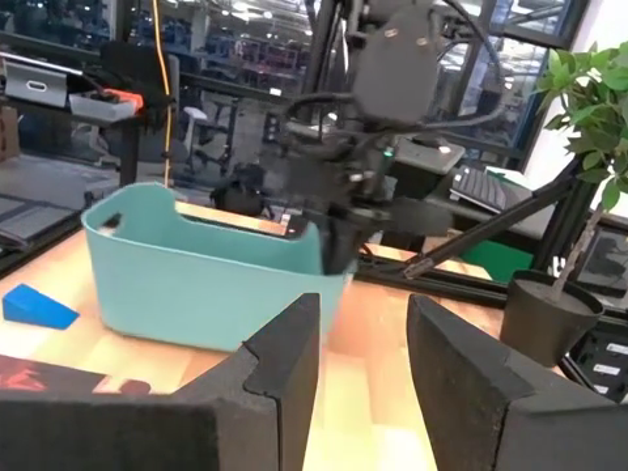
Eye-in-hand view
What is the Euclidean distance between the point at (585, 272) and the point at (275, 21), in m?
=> About 2.929 metres.
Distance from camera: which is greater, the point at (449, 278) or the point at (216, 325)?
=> The point at (449, 278).
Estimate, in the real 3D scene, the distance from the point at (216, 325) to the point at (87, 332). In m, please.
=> About 0.138 metres.
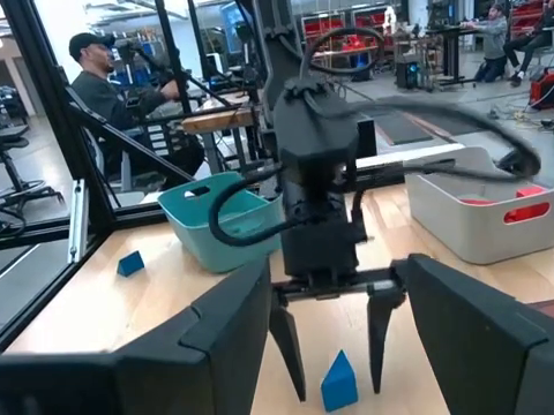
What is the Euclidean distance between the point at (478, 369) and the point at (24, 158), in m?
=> About 4.663 metres.
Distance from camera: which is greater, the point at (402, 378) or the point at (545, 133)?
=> The point at (545, 133).
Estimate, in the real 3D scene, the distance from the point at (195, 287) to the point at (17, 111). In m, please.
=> About 4.716 metres.
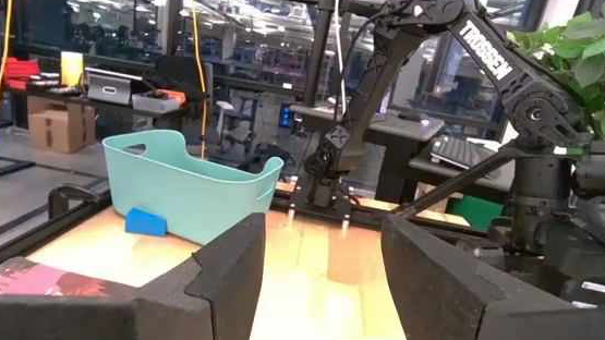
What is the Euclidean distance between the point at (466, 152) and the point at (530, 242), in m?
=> About 0.732 metres.
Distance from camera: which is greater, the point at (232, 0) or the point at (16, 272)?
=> The point at (232, 0).
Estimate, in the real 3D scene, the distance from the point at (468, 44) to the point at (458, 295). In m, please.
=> About 0.505 metres.
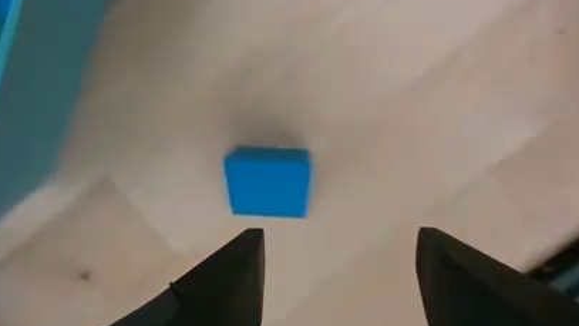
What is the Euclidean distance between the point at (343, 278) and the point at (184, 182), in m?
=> About 0.088 metres.
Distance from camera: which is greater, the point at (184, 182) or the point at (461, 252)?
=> The point at (184, 182).
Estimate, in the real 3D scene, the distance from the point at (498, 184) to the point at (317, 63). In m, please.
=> About 0.101 metres.
